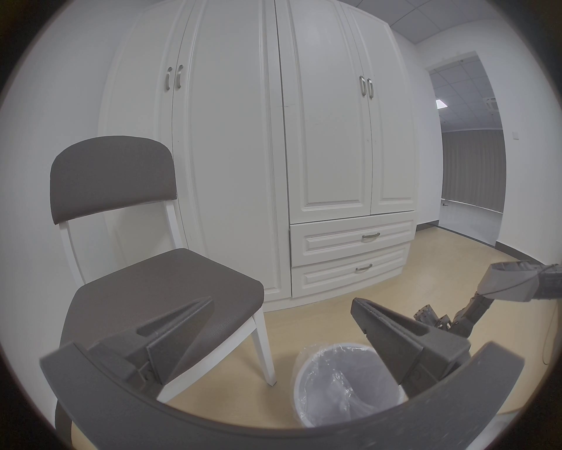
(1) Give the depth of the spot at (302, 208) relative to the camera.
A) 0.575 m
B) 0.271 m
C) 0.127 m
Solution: A)
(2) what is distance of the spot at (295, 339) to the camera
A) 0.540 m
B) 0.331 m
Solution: A)
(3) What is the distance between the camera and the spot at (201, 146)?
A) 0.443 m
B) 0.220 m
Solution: A)
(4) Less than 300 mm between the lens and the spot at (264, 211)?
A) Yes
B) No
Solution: B)
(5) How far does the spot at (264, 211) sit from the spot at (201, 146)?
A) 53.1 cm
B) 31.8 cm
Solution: B)
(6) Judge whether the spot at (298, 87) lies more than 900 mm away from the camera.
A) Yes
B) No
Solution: B)
